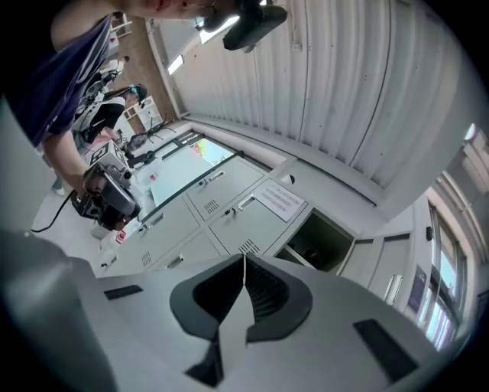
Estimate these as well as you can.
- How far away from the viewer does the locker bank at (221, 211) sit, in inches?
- approximately 22.2 inches
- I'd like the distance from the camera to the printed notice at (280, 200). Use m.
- approximately 0.560 meters
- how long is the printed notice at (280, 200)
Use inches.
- approximately 9.7 inches
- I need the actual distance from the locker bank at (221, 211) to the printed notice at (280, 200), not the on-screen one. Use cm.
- approximately 29.4 centimeters
